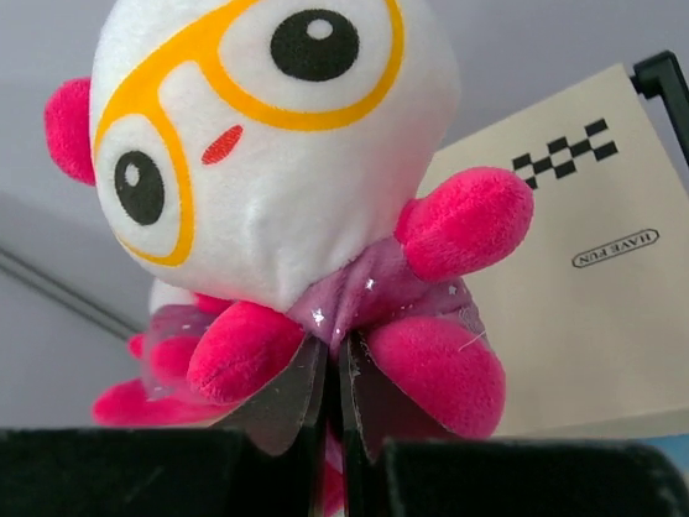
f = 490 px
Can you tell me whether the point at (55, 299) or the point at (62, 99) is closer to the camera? the point at (62, 99)
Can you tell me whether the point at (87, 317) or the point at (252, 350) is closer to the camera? the point at (252, 350)
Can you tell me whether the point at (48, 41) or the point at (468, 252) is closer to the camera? the point at (468, 252)
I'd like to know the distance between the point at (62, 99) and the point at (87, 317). 734 millimetres
